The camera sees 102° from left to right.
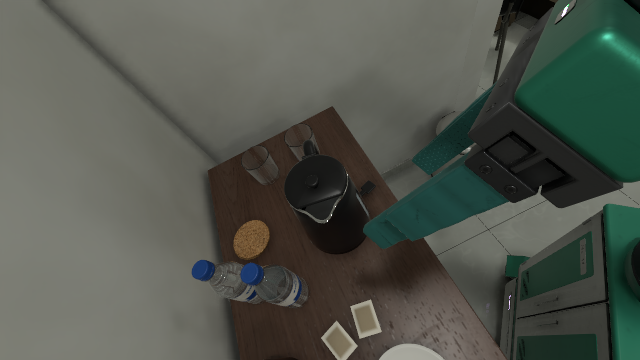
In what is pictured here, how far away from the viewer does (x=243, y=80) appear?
2.609 ft

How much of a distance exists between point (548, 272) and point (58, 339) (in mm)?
1025

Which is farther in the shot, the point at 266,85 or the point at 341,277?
the point at 266,85

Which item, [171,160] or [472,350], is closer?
[472,350]

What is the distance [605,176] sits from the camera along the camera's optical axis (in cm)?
8.7

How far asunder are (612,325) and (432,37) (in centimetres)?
91.5

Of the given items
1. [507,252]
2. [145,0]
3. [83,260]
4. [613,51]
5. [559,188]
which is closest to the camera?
[613,51]

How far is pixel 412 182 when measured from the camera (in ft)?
4.991

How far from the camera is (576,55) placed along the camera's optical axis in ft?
0.241

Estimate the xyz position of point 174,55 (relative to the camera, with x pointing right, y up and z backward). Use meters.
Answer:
(-0.378, 0.323, -0.676)

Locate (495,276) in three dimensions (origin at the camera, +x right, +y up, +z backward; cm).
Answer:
(79.7, -43.8, -118.1)

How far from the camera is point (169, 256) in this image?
508 mm

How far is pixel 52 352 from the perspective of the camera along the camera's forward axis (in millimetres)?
273

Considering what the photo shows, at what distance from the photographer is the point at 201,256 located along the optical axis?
0.609 metres

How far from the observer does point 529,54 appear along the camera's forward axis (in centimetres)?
11.6

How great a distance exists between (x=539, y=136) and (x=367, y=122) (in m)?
1.093

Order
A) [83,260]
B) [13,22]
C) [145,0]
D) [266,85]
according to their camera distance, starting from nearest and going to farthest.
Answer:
[83,260] → [13,22] → [145,0] → [266,85]

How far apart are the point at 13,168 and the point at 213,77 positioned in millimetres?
522

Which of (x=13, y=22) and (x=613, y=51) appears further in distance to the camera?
(x=13, y=22)

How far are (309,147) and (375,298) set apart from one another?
13.14 inches

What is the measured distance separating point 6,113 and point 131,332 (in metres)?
0.339

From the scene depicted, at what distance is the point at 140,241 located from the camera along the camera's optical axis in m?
0.458

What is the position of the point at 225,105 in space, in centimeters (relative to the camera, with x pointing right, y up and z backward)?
(-30.3, 23.9, -83.5)
